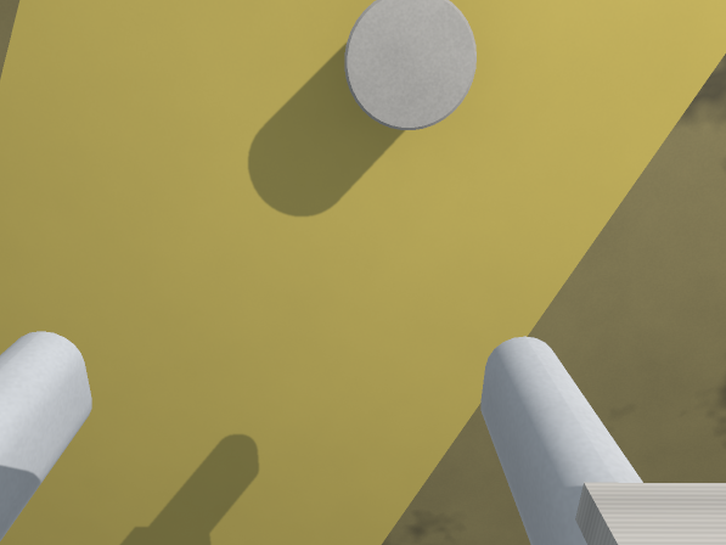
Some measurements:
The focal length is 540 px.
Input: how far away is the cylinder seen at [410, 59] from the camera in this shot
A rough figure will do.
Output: 13 centimeters
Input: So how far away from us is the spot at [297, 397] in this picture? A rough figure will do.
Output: 22 centimeters
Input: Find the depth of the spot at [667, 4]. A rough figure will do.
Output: 17 centimeters
